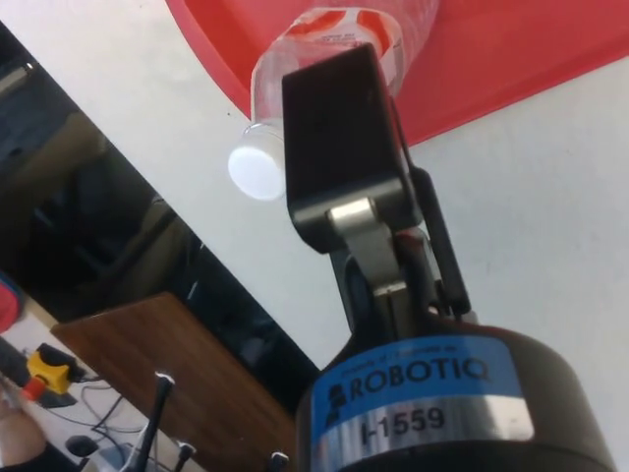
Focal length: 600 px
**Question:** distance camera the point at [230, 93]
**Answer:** Around 50.2 centimeters.

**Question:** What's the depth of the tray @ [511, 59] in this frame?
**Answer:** Around 42.0 centimeters.

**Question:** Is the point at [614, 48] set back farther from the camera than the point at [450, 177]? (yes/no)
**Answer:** No.

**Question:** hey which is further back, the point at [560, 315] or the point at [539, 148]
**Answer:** The point at [560, 315].

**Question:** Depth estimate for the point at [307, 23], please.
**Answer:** Around 32.8 centimeters.

